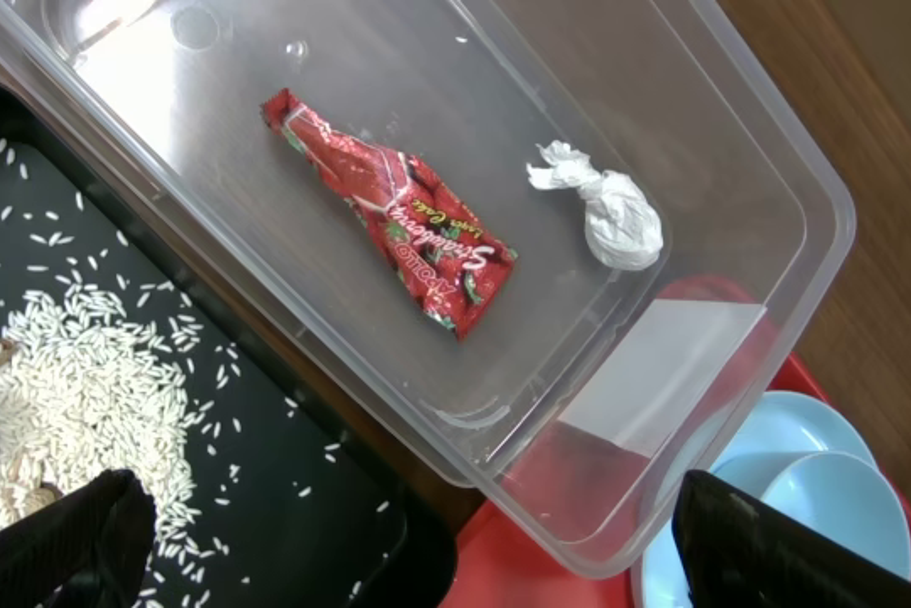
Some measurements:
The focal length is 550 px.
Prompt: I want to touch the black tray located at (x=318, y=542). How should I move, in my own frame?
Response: Left: 4.3 cm, down: 13.4 cm, forward: 10.5 cm.

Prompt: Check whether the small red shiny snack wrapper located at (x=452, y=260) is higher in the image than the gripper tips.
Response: Yes.

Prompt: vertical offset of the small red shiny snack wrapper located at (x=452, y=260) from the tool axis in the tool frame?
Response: Down: 2.3 cm.

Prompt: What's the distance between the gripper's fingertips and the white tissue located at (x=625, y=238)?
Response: 21.3 cm.

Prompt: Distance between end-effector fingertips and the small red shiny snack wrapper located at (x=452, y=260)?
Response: 17.5 cm.

